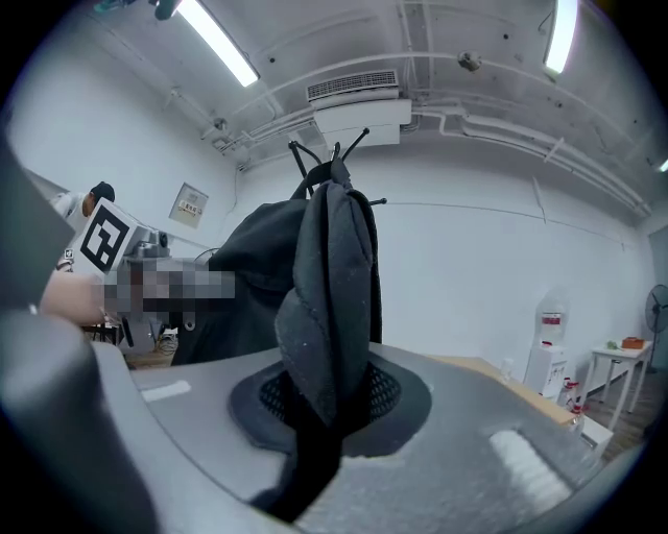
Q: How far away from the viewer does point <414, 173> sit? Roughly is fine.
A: About 147 centimetres
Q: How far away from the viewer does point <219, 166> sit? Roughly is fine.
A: About 195 centimetres
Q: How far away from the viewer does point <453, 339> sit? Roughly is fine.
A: About 105 centimetres
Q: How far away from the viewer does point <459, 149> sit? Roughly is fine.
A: About 133 centimetres
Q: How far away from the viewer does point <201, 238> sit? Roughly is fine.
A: About 191 centimetres
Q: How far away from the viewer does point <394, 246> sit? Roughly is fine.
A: About 140 centimetres
